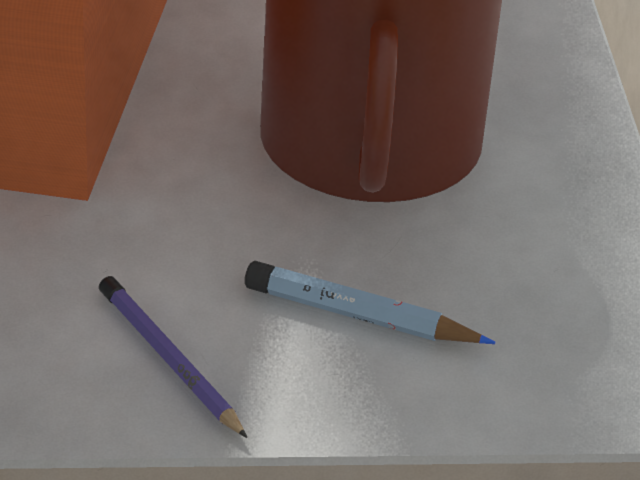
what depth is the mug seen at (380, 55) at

about 66.5 cm

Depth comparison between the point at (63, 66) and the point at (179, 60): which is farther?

the point at (179, 60)

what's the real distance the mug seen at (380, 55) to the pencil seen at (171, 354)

about 12.7 cm

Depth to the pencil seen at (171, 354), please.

about 65.0 cm

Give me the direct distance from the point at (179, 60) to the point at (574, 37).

about 17.4 cm

